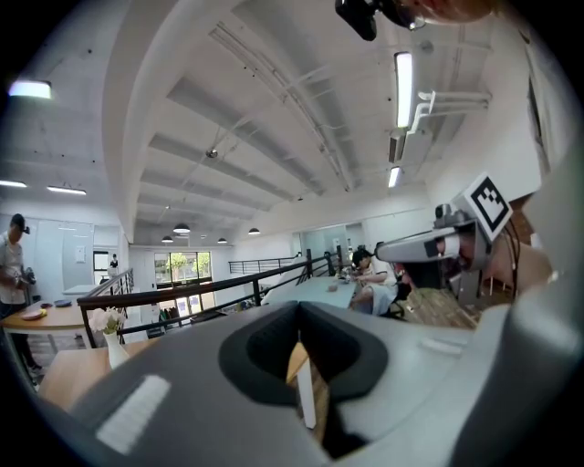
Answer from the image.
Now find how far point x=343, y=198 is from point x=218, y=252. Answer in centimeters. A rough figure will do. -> 686 centimetres
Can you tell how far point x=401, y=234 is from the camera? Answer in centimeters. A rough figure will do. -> 436 centimetres
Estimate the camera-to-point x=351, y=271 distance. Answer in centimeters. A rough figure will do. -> 184 centimetres
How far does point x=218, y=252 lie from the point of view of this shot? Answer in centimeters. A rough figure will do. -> 695 centimetres
